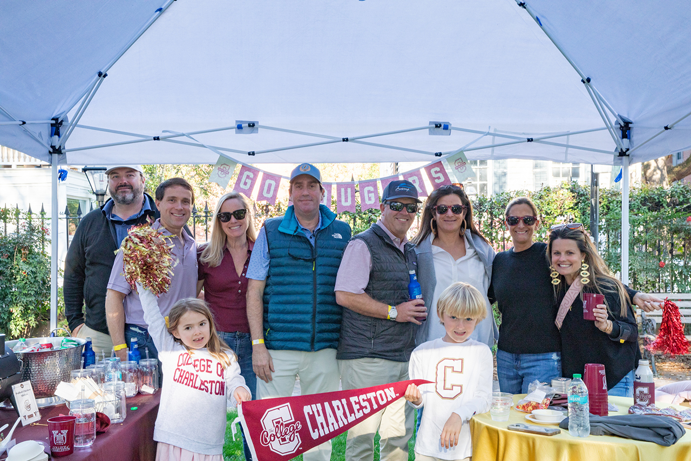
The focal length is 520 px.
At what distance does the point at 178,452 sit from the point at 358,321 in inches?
53.7

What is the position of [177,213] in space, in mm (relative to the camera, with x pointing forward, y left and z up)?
(3709, 1190, 123)

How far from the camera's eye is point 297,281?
3.58 metres

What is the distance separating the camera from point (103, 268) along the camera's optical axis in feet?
12.8

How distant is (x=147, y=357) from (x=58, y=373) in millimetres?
639

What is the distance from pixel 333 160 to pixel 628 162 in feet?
8.79

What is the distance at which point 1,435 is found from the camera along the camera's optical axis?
2.24m

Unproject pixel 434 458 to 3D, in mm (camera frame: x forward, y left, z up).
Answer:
(2789, -477, -1213)

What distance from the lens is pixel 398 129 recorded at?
478 cm

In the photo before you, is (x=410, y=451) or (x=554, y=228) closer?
(x=554, y=228)

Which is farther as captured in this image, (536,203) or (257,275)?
(536,203)

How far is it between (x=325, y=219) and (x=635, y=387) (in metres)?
2.18

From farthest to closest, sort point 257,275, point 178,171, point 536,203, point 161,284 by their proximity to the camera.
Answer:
point 178,171 > point 536,203 > point 257,275 > point 161,284

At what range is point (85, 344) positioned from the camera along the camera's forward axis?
3064 millimetres

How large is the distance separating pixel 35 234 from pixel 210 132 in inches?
224

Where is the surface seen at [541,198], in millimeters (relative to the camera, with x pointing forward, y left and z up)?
(8484, -3178, 517)

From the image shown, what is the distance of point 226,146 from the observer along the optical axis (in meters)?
4.94

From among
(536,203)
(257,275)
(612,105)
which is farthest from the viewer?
(536,203)

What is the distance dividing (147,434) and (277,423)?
70 centimetres

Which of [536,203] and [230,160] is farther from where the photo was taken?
[536,203]

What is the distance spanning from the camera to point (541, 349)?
345 centimetres

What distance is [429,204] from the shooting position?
3.79 meters

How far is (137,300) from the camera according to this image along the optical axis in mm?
3592
